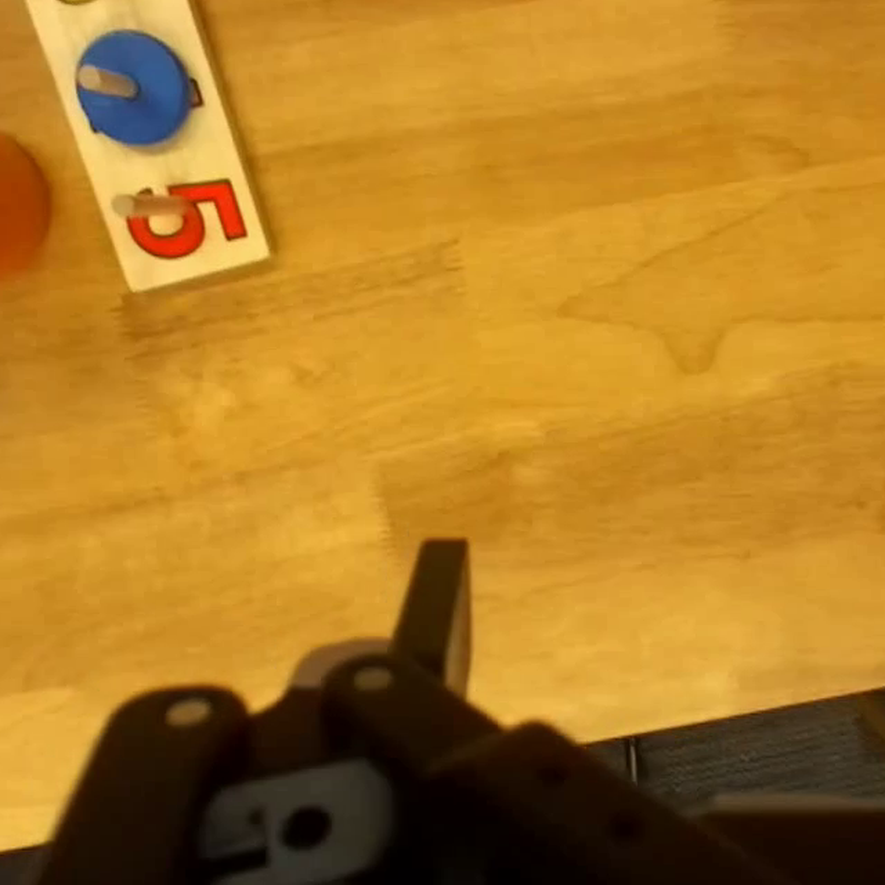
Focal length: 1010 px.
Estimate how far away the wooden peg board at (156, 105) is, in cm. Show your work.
Actual size ≈ 5.6 cm
Edges: (72, 134), (219, 84)
Size in the image = √((219 − 72)² + (134 − 84)²) = 155 px
Distance from the camera = focal length × actual size ÷ size in the image = 1010 × 5.6 ÷ 155 = 36.5 cm
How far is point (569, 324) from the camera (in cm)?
40.1
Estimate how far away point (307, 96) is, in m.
0.38
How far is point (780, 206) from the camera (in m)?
0.39
